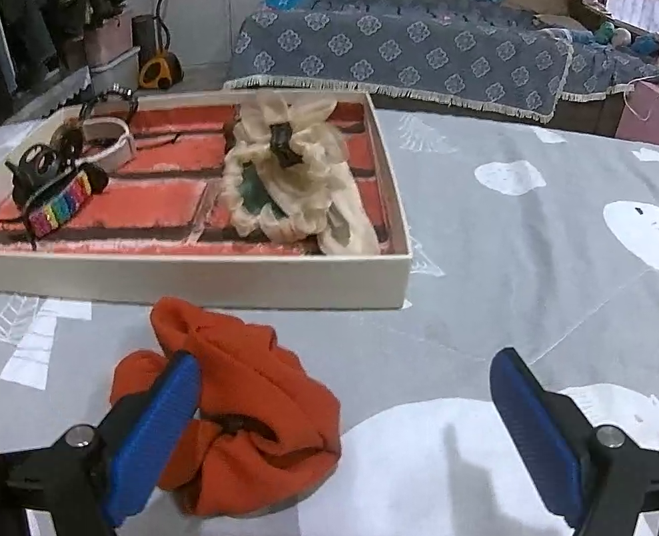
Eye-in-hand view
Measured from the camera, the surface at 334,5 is 2.422 m away.
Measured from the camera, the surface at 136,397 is 0.088 m away.
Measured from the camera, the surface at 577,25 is 2.275 m away.
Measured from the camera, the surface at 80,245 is 0.239 m away.
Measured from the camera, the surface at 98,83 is 2.238 m away.
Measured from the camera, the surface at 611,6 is 2.247 m away.
